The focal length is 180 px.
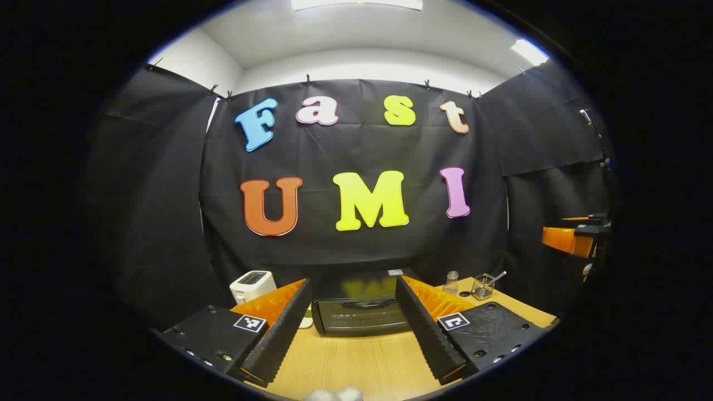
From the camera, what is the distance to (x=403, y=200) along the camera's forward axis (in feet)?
2.633

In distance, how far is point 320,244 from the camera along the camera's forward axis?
0.761m

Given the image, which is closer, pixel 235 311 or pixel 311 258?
pixel 235 311

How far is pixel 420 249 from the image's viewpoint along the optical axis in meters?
0.774

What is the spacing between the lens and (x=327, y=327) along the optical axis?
38.4 centimetres

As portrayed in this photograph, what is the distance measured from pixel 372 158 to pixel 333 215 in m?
0.353

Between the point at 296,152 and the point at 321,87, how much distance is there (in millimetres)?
494

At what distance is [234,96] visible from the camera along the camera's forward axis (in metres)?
0.743

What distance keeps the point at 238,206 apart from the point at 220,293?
21.33 inches

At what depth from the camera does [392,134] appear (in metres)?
0.818

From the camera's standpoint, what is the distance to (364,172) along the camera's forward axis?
2.647 feet

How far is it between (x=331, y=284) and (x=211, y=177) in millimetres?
789

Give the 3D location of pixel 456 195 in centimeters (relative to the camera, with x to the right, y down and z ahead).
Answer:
(51.6, -5.1, 79.5)

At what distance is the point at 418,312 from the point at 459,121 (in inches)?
44.95

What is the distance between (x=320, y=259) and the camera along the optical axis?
2.445 ft

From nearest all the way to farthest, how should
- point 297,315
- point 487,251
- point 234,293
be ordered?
point 297,315
point 234,293
point 487,251

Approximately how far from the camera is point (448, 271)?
30.26 inches

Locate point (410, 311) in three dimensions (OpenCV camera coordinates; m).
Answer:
(0.039, 0.084, 0.097)

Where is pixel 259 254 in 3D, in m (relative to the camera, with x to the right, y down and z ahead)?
(-0.435, 0.262, 0.707)

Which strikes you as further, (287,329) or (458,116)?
(458,116)

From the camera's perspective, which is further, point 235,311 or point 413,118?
point 413,118

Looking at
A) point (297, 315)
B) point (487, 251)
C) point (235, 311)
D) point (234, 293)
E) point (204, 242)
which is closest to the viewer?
point (235, 311)

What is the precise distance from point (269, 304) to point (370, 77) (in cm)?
123.7
